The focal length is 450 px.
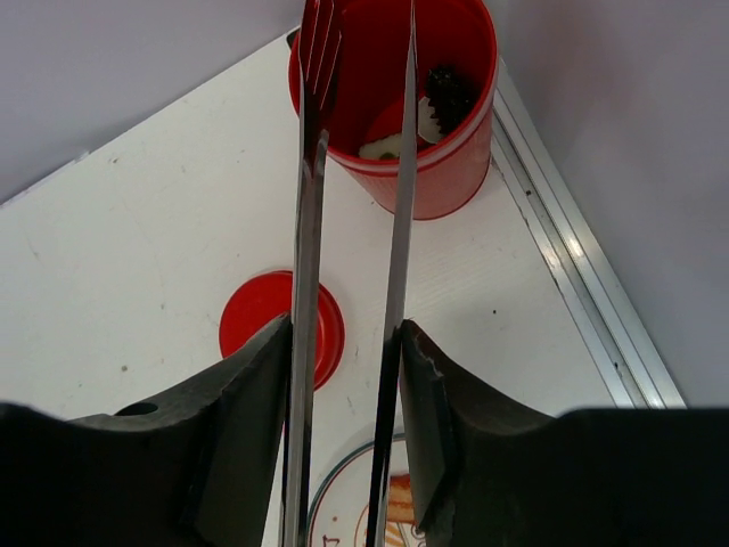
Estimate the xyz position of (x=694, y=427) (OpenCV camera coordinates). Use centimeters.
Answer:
(2.4, 1.1, 3.3)

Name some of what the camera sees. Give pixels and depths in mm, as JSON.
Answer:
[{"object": "red lunch box", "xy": [393, 113], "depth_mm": 366}, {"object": "metal rail", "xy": [571, 244], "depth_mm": 343}]

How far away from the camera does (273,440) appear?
0.113 m

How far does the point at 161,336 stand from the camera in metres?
0.423

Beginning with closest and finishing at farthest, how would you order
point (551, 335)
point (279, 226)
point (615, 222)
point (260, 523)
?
point (260, 523), point (615, 222), point (551, 335), point (279, 226)

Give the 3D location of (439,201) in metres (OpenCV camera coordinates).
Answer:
(0.052, -0.055, 0.311)

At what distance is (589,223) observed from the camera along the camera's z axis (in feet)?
1.139

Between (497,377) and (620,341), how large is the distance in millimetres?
94

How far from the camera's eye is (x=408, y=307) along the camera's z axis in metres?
0.366

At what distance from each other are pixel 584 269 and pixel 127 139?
442 mm

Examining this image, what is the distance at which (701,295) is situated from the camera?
0.243 meters

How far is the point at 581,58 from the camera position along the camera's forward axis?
0.249 m

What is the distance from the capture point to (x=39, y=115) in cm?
39.4

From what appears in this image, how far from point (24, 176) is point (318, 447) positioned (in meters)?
0.413

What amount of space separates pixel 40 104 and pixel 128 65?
84 millimetres

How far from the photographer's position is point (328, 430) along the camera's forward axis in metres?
0.377

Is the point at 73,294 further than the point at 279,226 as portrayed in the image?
Yes

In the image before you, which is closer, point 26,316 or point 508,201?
point 508,201
